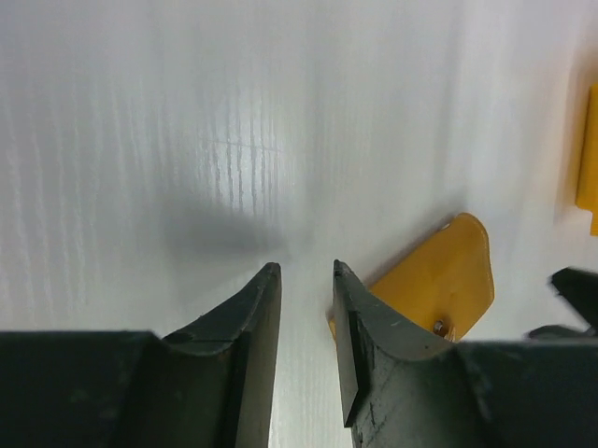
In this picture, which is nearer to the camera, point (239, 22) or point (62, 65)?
point (62, 65)

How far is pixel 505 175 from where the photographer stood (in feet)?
0.78

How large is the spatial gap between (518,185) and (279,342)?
0.641ft

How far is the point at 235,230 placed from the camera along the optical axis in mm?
147

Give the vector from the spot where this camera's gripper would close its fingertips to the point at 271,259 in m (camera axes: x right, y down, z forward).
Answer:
(-0.015, -0.004, 0.011)

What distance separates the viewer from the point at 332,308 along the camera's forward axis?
0.614ft

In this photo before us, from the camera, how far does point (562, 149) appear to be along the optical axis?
0.27 meters

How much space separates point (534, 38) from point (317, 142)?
6.49 inches

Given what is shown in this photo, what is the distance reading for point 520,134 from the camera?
9.26 inches

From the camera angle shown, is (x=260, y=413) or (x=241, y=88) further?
(x=241, y=88)

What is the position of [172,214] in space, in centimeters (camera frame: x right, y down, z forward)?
(-4.8, -0.4, 13.2)

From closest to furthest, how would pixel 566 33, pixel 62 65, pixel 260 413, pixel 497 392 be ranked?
pixel 497 392 < pixel 260 413 < pixel 62 65 < pixel 566 33

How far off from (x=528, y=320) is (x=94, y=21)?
370mm

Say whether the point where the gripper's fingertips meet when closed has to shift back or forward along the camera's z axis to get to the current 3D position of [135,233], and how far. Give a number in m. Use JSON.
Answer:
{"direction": "back", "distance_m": 0.022}

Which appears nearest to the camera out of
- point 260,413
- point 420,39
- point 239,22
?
point 260,413

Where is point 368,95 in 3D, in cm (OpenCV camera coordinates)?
(2.9, -5.8, 16.3)

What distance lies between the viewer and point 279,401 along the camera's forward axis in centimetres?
18.6

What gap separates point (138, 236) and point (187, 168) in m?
0.03

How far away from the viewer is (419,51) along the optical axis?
6.76 inches

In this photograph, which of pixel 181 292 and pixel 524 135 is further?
pixel 524 135

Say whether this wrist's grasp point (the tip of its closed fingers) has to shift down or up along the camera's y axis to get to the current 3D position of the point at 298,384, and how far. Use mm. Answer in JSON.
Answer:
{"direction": "down", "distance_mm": 64}

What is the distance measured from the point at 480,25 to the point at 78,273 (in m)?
0.22

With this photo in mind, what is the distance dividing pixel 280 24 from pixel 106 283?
11.2cm

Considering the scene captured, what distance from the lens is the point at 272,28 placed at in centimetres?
13.3

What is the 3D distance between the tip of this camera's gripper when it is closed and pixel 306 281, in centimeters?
2.6

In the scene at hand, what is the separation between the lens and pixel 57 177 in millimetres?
110

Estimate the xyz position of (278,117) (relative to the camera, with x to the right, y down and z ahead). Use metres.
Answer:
(-0.010, -0.042, 0.143)
